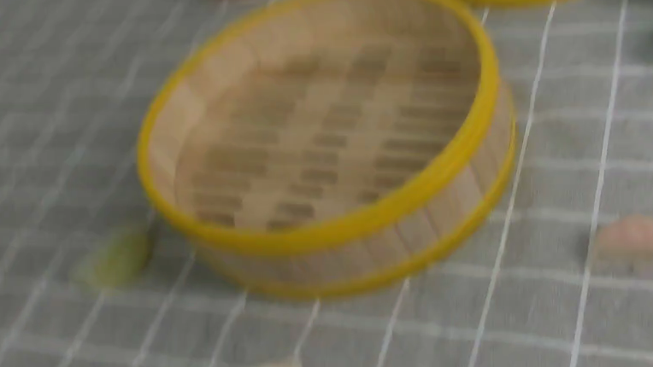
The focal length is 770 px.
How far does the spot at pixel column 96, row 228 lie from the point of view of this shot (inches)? I'd say 21.4 inches.
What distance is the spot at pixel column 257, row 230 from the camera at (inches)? Its depth is about 15.9 inches.
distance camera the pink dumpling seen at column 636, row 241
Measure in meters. About 0.376 meters.
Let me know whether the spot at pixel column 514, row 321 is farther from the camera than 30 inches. No.
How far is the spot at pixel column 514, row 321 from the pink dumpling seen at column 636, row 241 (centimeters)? Just about 7.4 centimeters.
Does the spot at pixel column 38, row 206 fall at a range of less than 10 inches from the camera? No.
